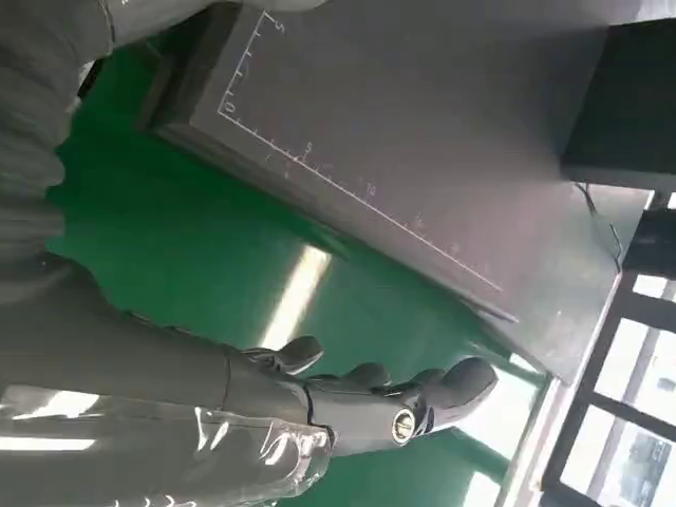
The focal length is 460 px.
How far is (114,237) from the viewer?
181 millimetres

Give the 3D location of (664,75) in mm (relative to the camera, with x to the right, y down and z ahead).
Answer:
(205, -112, 269)

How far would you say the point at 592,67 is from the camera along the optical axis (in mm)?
308

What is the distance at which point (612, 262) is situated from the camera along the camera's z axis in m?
0.478

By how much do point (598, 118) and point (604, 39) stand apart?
0.207 feet

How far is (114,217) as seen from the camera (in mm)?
179

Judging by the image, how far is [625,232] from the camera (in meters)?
0.486

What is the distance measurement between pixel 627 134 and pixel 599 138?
1.8cm

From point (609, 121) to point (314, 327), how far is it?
0.779 ft

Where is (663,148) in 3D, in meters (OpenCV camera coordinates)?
(0.200, -0.065, 0.263)

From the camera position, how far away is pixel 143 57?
0.170 m

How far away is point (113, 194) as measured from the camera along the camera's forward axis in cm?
17.7

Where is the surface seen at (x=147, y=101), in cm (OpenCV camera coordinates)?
(-6.9, -5.5, 17.1)

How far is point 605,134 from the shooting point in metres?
0.292

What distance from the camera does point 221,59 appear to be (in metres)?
0.159
